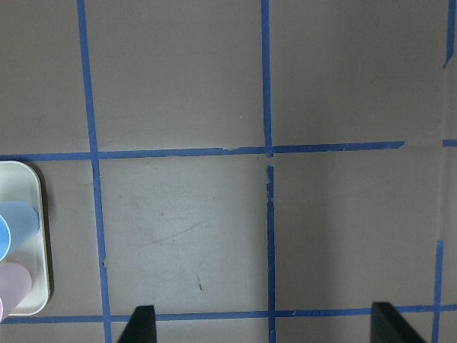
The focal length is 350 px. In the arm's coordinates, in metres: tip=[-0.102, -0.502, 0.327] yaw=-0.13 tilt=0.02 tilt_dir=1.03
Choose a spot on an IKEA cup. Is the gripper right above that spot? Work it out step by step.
IKEA cup: at (12, 219)
Going straight down, the gripper lands at: (242, 203)
Error right in the image ≈ -0.286 m
Error up in the image ≈ -0.004 m
Image right, in the arm's axes = (cos(yaw), sin(yaw)) = (cos(-0.13), sin(-0.13)) = (0.992, -0.130)
Image up, in the arm's axes = (-sin(yaw), cos(yaw)) = (0.130, 0.992)
Move = error right × image right + error up × image up = -0.286 × (0.992, -0.130) + (-0.004) × (0.130, 0.992) = (-0.284, 0.033) m
Goal = tip + move = (-0.102, -0.502) + (-0.284, 0.033) = (-0.386, -0.469) m
Distance to move = √((-0.284)² + 0.033²) = 0.286 m
Lined up (within 0.02 m)? 0.286 ≥ 0.02, so no
